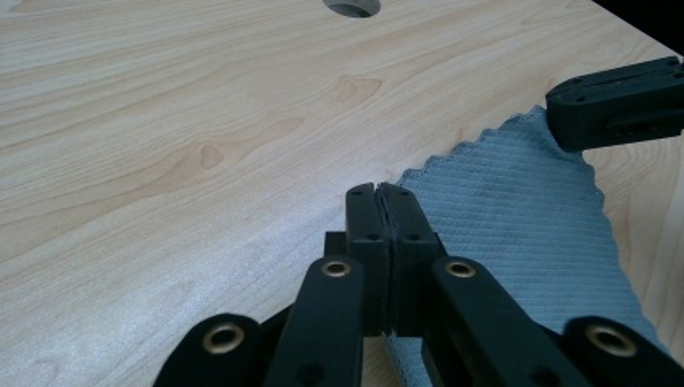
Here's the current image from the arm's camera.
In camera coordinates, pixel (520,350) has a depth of 4.9 centimeters.
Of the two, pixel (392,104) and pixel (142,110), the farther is pixel (392,104).
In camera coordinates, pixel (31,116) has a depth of 18.3 centimeters.
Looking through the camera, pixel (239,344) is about 5.6 centimeters away.
